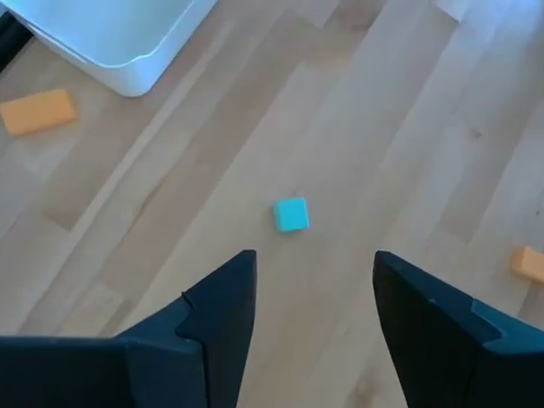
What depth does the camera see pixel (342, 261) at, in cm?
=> 40.3 centimetres.
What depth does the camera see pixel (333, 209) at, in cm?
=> 41.0 centimetres.
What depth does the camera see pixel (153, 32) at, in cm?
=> 40.6 centimetres.
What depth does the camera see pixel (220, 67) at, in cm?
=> 41.5 centimetres.
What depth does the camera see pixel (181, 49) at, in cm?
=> 41.1 centimetres.
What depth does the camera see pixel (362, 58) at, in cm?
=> 44.3 centimetres.
